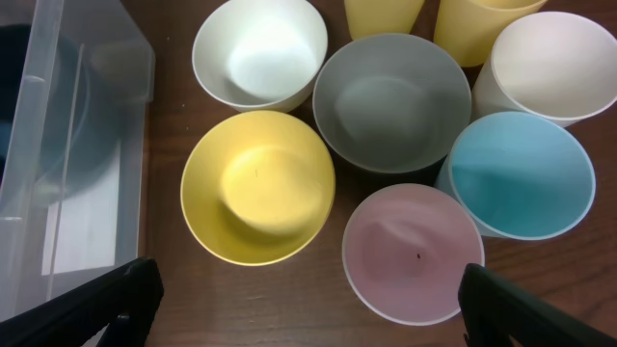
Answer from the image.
Treating the image as a 2D array with row 0 at the bottom, is the light blue cup @ 517,176 in a higher-numbered row than the white cup @ 260,46? No.
Reading the scene left to right like a line of text, which comes first, the light blue cup @ 517,176 or the pink cup @ 412,241? The pink cup.
To drag a cursor across this photo from the white cup @ 260,46 to the pink cup @ 412,241, which way would you move the mouse, left or right? Right.
If the wrist camera were aimed at the white cup @ 260,46, which way should it pan to aim at the light blue cup @ 517,176, left or right? Right.
